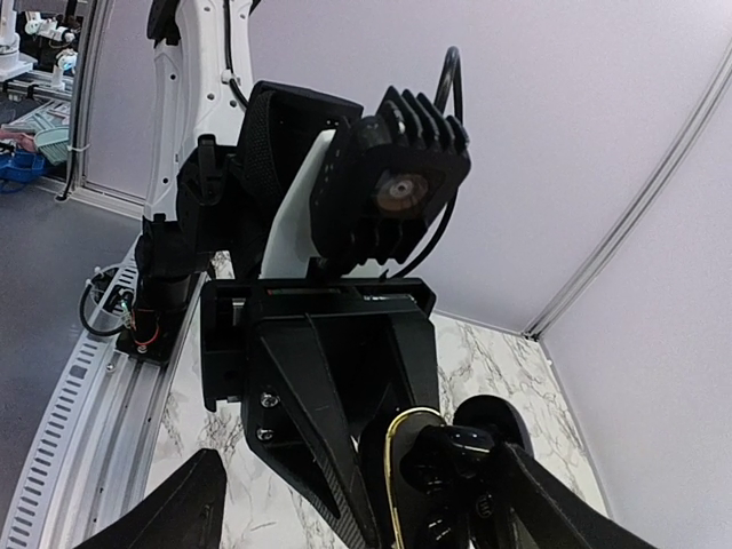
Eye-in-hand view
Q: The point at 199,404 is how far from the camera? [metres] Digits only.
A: 0.404
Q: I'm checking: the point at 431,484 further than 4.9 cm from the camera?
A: yep
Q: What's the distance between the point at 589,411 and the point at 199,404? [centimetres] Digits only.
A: 71.0
